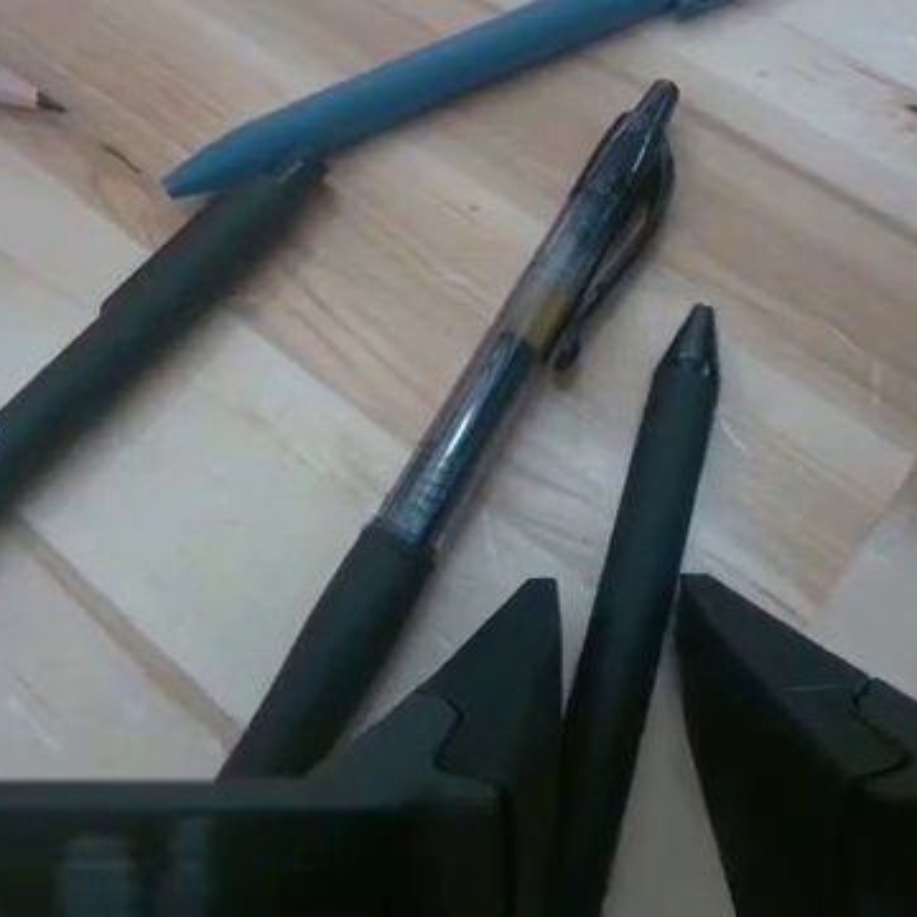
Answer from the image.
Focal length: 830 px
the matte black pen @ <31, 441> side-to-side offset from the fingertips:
left 8.5 cm
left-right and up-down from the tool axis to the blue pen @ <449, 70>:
left 2.7 cm, then up 6.9 cm
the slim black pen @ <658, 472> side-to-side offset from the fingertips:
right 0.6 cm
